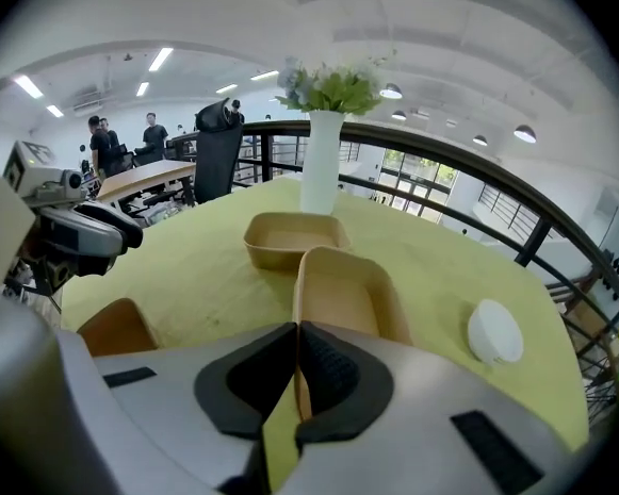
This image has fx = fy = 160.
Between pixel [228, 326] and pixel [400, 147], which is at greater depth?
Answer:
Pixel [400, 147]
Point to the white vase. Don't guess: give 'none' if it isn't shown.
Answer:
[322, 164]
